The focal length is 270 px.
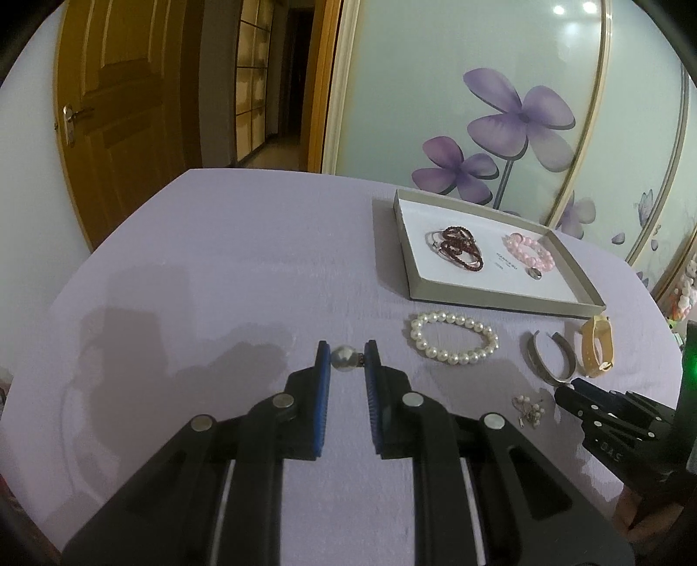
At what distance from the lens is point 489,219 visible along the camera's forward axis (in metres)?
0.367

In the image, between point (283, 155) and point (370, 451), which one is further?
point (283, 155)

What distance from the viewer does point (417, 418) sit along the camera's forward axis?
0.070 metres

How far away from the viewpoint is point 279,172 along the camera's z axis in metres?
0.420

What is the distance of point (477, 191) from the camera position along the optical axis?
2.441 feet

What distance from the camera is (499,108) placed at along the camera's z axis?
1.798 ft

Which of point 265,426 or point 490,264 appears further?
point 490,264

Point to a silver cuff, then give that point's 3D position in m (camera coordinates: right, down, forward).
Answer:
(549, 355), at (0.200, 0.071, 0.203)

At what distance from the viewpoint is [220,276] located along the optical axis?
0.227 m

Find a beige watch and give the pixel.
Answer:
[597,345]

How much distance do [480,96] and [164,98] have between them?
143.6 cm

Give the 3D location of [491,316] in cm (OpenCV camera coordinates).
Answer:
(14.1, 3.2, 23.4)

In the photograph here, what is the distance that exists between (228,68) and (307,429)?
2.564 metres

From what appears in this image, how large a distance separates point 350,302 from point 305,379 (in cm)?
13.6

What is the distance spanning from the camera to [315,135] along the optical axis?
646mm

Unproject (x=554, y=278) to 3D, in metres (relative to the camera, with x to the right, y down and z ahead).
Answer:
(0.301, -0.008, 0.303)

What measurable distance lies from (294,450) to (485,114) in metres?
0.840

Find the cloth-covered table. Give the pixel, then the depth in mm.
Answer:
(217,270), 232 mm

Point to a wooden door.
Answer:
[117,109]

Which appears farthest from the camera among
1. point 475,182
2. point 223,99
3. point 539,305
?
point 223,99

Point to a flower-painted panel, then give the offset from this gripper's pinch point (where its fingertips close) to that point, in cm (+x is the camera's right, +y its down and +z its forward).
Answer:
(514,109), offset (48.6, -54.4, 40.6)

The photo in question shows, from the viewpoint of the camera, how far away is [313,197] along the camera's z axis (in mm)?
358

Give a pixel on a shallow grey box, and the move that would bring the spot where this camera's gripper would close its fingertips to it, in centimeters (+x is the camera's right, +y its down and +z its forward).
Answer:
(500,300), offset (14.8, -2.0, 9.7)
